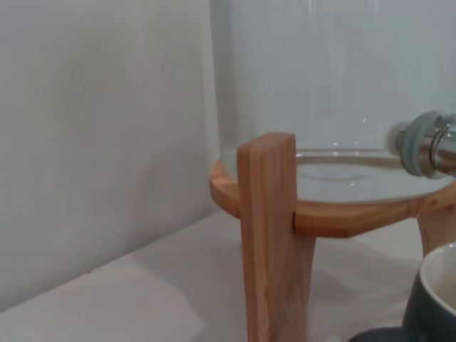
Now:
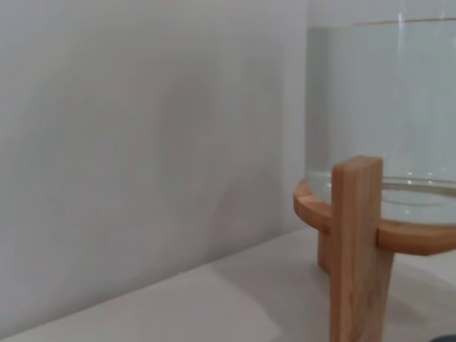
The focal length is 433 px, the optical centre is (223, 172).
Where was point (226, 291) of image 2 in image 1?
[149, 283]
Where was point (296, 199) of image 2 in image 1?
[211, 181]
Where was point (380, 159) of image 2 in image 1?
[293, 136]
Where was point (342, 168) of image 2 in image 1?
[247, 150]
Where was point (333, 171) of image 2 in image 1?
[237, 154]
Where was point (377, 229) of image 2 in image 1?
[293, 213]
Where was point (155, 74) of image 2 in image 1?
[43, 43]
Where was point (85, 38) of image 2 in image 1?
out of view
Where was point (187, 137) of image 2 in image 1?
[92, 115]
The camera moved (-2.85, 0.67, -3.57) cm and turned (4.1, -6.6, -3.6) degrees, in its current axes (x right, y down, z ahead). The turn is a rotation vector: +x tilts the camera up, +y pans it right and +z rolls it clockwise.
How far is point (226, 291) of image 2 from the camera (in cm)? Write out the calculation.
Match in image 1: (149, 283)
Lens distortion: small
With the camera's turn undone = (149, 283) rotated by (-4.1, 6.6, 3.6) degrees = (191, 312)
Parallax in x = 191 − 226 = -35 px
Pixels from centre = 191 − 223 = -32 px
Depth = (focal length × move right − pixels from centre × move ahead) ÷ parallax = (433 × (-2.85) − (-32) × (-3.57)) ÷ (-35) = (-1234.05 − 114.24) ÷ (-35) = -1348.29 ÷ (-35) = 38.5 cm
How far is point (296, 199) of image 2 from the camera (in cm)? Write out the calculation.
Match in image 1: (211, 181)
Lens distortion: small
With the camera's turn undone = (211, 181) rotated by (-4.1, 6.6, 3.6) degrees = (259, 213)
Parallax in x = 259 − 296 = -37 px
Pixels from centre = 259 − 223 = 36 px
Depth = (focal length × move right − pixels from centre × move ahead) ÷ parallax = (433 × (-2.85) − 36 × (-3.57)) ÷ (-37) = (-1234.05 − (-128.52)) ÷ (-37) = -1105.53 ÷ (-37) = 29.9 cm
